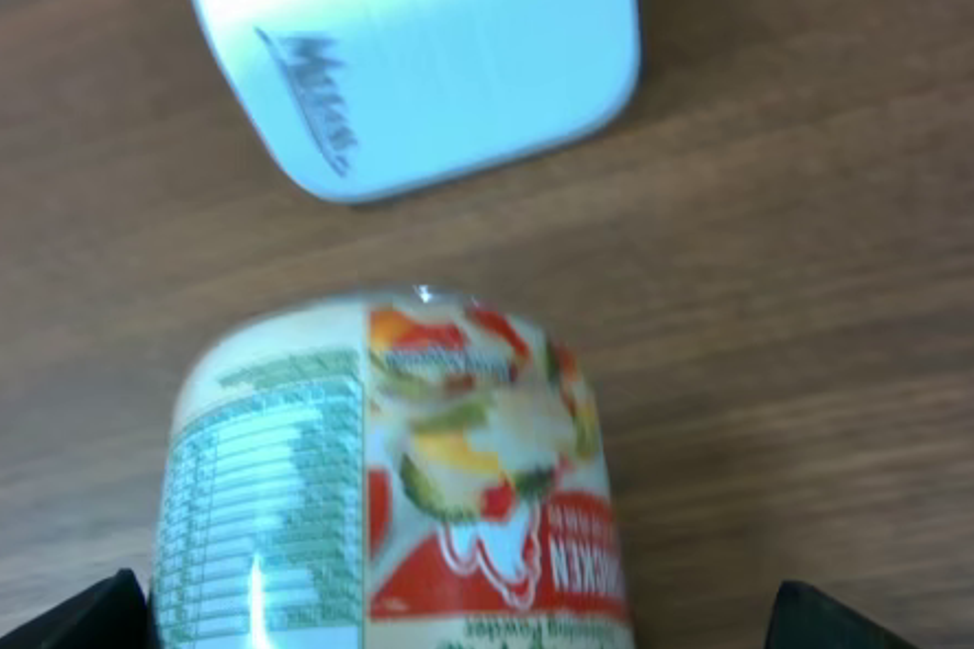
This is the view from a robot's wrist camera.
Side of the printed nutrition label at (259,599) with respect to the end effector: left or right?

left

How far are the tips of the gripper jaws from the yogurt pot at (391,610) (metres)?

0.026 m

